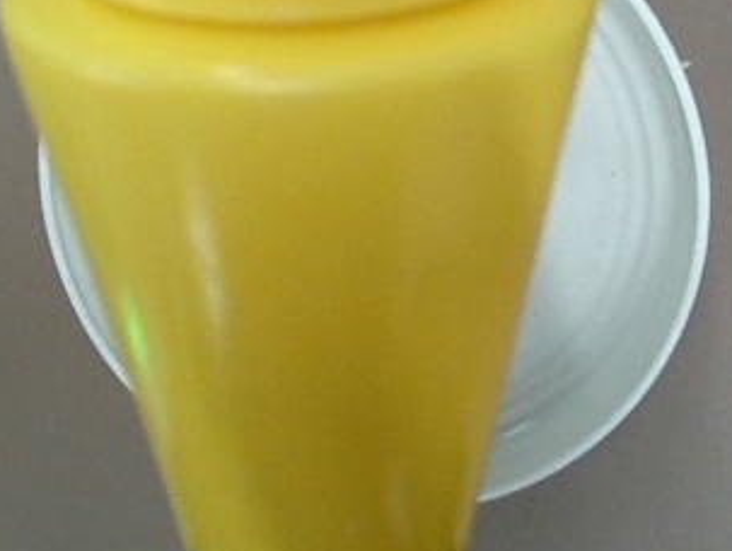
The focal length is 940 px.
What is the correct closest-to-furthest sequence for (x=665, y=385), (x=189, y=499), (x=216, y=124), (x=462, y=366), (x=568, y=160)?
(x=216, y=124) < (x=189, y=499) < (x=462, y=366) < (x=568, y=160) < (x=665, y=385)

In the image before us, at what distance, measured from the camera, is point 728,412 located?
11.76 inches

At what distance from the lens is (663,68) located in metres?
0.24

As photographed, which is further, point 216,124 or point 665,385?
point 665,385

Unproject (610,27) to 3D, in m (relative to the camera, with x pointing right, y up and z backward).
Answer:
(0.066, 0.067, -0.246)

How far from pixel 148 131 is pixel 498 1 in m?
0.12

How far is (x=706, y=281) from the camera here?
0.28 m

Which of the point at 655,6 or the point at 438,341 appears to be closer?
the point at 438,341

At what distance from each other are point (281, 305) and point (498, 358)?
10.2 centimetres

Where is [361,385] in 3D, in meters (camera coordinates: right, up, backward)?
(0.000, -0.009, -0.081)

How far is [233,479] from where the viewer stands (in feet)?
0.28

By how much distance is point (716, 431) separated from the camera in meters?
0.30

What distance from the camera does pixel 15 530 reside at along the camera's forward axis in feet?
1.25

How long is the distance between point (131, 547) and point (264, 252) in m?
0.33

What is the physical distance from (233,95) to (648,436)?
269mm

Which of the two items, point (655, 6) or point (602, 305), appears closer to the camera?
point (655, 6)

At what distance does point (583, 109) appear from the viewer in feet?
0.86

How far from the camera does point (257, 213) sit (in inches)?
2.82

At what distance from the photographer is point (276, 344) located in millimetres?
78

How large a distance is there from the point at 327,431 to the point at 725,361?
0.790 feet

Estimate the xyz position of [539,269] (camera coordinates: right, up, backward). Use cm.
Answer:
(5.3, 0.2, -28.5)

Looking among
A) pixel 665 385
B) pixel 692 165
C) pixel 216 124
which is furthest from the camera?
pixel 665 385
